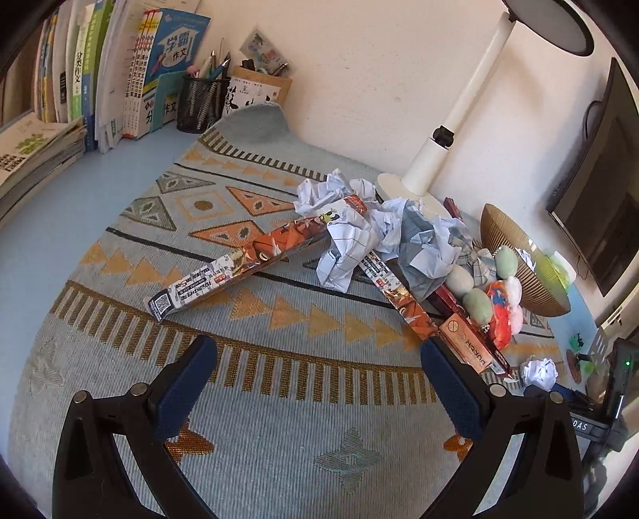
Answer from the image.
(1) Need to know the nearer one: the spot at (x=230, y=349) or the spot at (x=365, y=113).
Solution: the spot at (x=230, y=349)
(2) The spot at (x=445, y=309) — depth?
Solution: 8.4 inches
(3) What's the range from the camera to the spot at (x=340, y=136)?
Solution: 15.7 inches
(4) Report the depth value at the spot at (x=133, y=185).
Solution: 7.7 inches
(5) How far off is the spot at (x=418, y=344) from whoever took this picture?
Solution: 7.4 inches
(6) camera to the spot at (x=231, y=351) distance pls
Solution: 5.3 inches
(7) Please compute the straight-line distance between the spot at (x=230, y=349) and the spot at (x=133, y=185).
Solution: 8.1 inches
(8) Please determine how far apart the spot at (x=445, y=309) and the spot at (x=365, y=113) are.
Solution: 13.6 inches
